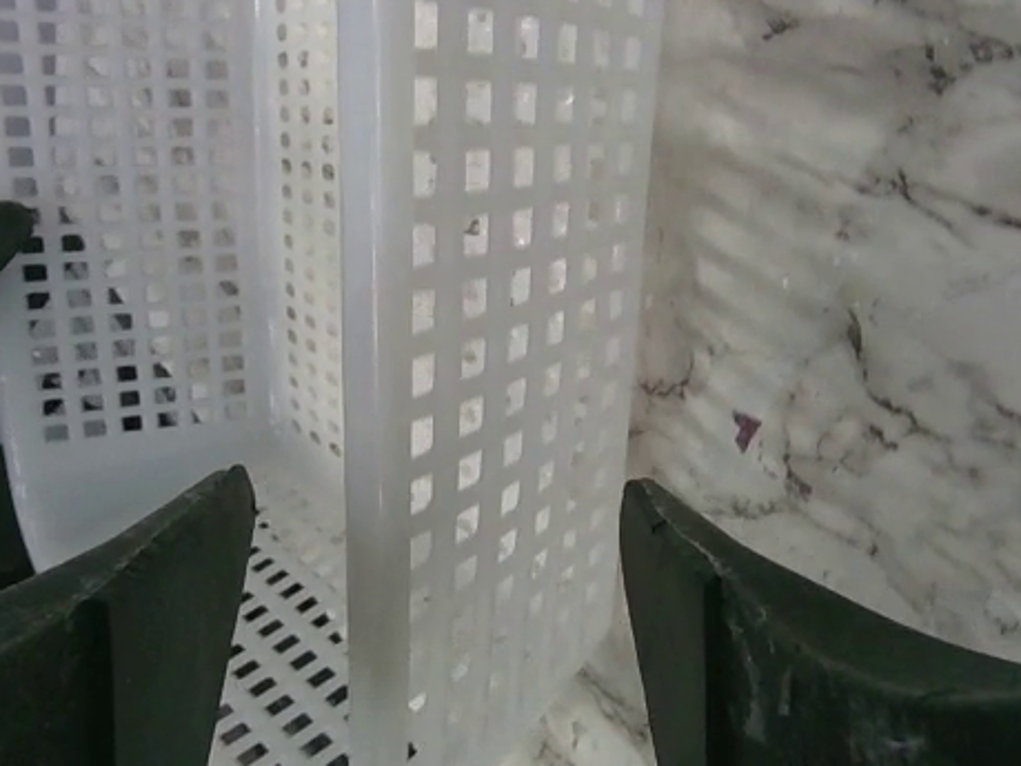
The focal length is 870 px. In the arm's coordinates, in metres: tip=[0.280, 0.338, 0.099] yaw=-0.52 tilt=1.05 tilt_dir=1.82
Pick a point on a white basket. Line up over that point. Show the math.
White basket: at (152, 1)
Spot straight below the gripper: (472, 486)
Gap right in the image ~ -0.209 m
Gap up in the image ~ 0.125 m
Image right, in the arm's axes = (cos(yaw), sin(yaw)) = (cos(-0.52), sin(-0.52)) = (0.868, -0.497)
Image up, in the arm's axes = (-sin(yaw), cos(yaw)) = (0.497, 0.868)
Move = gap right * image right + gap up * image up = -0.209 * (0.868, -0.497) + 0.125 * (0.497, 0.868) = (-0.119, 0.212) m
Goal = tip + move = (0.280, 0.338) + (-0.119, 0.212) = (0.161, 0.550) m
Distance to move = sqrt((-0.119)**2 + 0.212**2) = 0.243 m
Lined up to begin with (within 0.02 m)? 0.243 >= 0.02, so no
